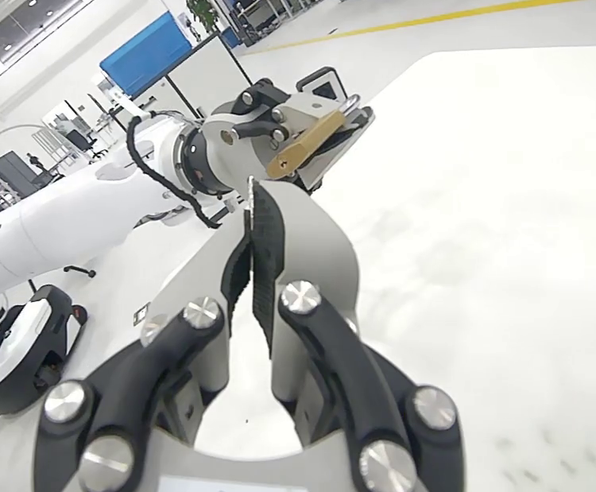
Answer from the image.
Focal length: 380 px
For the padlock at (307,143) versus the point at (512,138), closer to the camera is the padlock at (307,143).
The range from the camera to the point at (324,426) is 8.0cm.
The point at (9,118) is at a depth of 494.4cm.
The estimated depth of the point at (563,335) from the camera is 25.5cm.
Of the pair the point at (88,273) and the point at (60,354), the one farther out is the point at (88,273).
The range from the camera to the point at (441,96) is 51.7cm.
